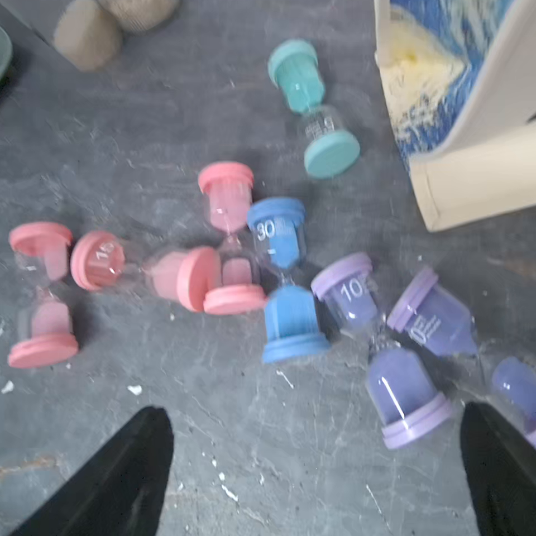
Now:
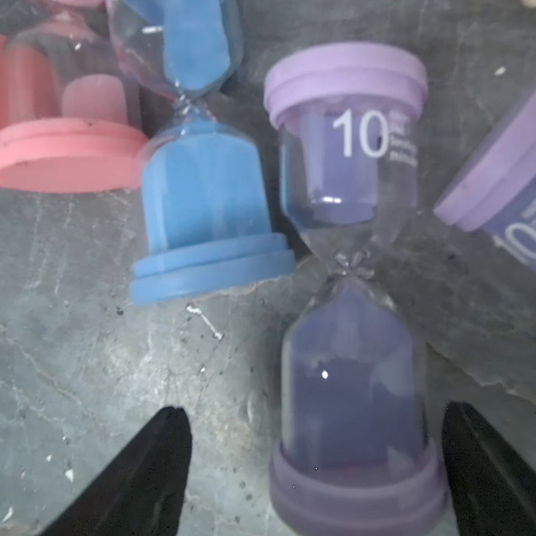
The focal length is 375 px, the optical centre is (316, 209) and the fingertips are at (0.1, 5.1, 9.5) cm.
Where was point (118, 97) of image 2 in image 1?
[247, 269]
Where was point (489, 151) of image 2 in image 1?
[401, 297]
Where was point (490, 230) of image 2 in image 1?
[407, 330]
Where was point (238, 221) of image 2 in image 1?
[307, 326]
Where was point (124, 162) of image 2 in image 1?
[260, 302]
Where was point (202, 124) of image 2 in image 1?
[290, 287]
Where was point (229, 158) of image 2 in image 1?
[302, 300]
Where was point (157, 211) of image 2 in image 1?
[275, 322]
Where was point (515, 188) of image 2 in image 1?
[409, 313]
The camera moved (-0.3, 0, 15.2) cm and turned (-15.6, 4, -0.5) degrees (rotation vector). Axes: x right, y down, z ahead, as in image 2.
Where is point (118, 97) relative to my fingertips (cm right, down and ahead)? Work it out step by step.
Match in image 1: (247, 269)
Lens distortion: small
With the camera's turn undone = (247, 269) rotated by (15.6, -4, 0.5) degrees = (220, 166)
Parallax in x = 220 - 118 = 102 px
Pixels from centre = 220 - 316 = -96 px
Depth = (focal length * move right - pixels from centre * move ahead) / parallax = (375 * (-0.3) - (-96) * 15.2) / 102 = (-112.5 - (-1459.2)) / 102 = 1346.7 / 102 = 13.2 cm
Right of the camera ~ -6.9 cm
Down from the camera ~ -3.7 cm
Offset = (right, down, depth) - fingertips = (-6.9, -3.7, 13.2) - (0.1, 5.1, 9.5) = (-7.0, -8.8, 3.7) cm
Between the fingers? no
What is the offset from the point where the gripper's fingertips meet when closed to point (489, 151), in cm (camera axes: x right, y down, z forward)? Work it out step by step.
Match in image 1: (401, 297)
Lens distortion: small
With the camera's turn undone = (401, 297) rotated by (15.6, -4, 0.5) degrees = (372, 193)
Parallax in x = 372 - 489 = -117 px
Pixels from centre = 372 - 316 = 56 px
Depth = (focal length * move right - pixels from centre * move ahead) / parallax = (375 * (-0.3) - 56 * 15.2) / (-117) = (-112.5 - 851.2) / (-117) = -963.7 / (-117) = 8.2 cm
Right of the camera = (x - centre x) * depth / focal length = (489 - 316) * 8.2 / 375 = 3.8 cm
Down from the camera = (y - centre y) * depth / focal length = (151 - 209) * 8.2 / 375 = -1.3 cm
Offset = (right, down, depth) - fingertips = (3.8, -1.3, 8.2) - (0.1, 5.1, 9.5) = (3.7, -6.4, -1.3) cm
Between the fingers? no
